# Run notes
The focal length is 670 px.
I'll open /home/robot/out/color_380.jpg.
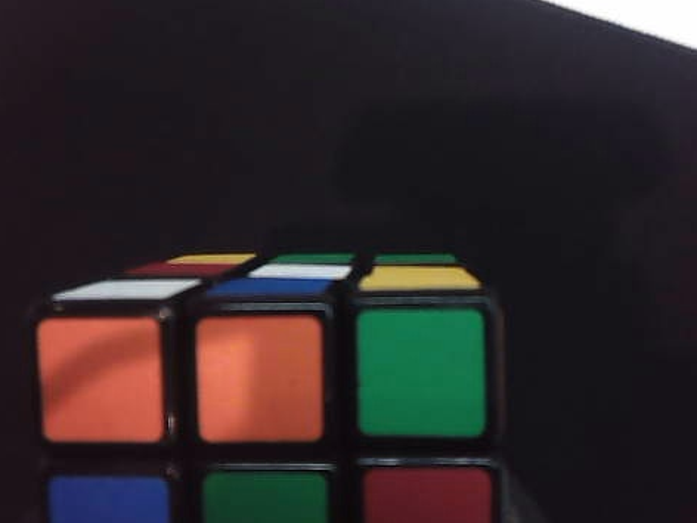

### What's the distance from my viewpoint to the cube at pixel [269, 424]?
8.4 cm

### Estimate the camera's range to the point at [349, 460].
8.3 cm

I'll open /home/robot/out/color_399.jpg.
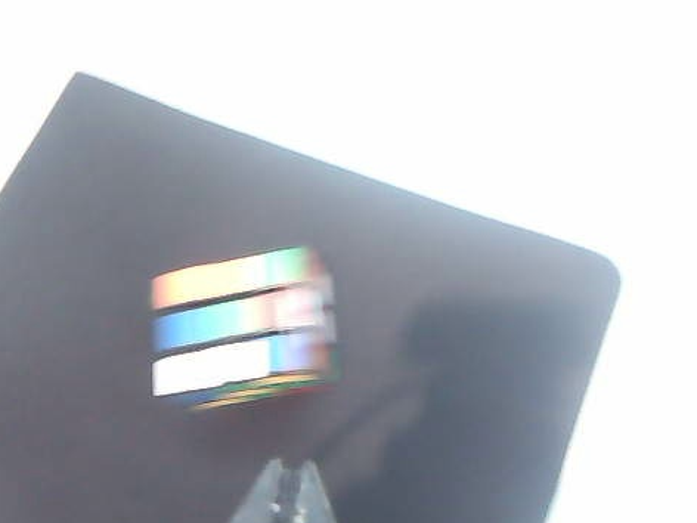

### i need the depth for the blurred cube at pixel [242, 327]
29.9 cm

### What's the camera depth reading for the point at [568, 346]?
33.8 cm

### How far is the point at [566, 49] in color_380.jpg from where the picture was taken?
17.8 cm

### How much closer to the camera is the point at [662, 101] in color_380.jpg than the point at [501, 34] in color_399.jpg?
21.4 cm

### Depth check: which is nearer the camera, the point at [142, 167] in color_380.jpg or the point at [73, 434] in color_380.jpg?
the point at [73, 434] in color_380.jpg

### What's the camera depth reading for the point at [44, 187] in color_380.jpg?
20.3 cm

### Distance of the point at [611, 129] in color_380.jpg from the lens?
17.5 cm

